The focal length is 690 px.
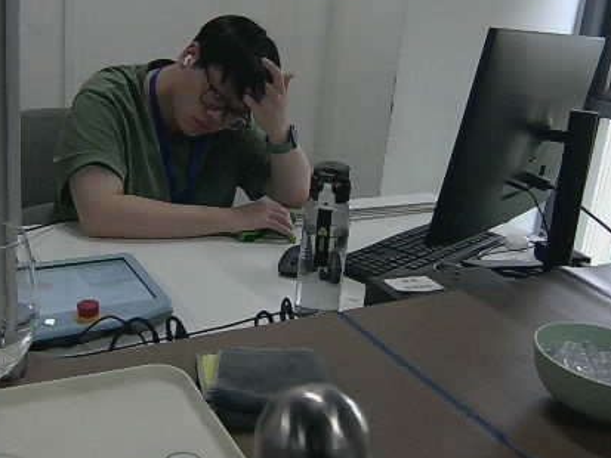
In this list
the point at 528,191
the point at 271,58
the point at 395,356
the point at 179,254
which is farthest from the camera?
the point at 271,58

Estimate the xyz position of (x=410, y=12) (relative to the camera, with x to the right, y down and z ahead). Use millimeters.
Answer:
(353, -730, 2305)

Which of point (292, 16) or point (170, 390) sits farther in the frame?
point (292, 16)

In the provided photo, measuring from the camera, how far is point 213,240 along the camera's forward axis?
52.63 inches

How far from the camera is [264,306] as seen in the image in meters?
1.076

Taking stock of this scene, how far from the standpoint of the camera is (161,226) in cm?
130.0

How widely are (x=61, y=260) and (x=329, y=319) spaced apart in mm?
490

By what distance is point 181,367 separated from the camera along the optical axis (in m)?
0.685

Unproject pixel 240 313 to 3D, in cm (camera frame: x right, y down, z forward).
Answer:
(-9.8, 12.7, 103.7)

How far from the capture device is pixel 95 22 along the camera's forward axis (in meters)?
2.400

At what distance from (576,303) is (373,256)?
417 millimetres

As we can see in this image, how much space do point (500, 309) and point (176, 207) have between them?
66.4cm

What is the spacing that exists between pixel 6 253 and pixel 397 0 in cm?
210.3

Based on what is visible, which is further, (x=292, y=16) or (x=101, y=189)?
(x=292, y=16)

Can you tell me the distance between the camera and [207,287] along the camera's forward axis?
3.662ft

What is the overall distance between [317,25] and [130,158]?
4.645 feet

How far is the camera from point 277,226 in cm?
136.6

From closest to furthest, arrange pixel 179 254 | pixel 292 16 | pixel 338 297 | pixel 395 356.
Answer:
pixel 395 356
pixel 338 297
pixel 179 254
pixel 292 16

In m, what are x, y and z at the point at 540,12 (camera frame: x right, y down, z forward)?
(0.903, -0.834, 2.658)

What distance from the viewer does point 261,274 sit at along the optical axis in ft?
3.932

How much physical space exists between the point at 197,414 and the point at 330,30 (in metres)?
2.181

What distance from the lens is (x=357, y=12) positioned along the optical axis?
2455 millimetres

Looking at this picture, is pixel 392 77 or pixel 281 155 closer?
pixel 281 155
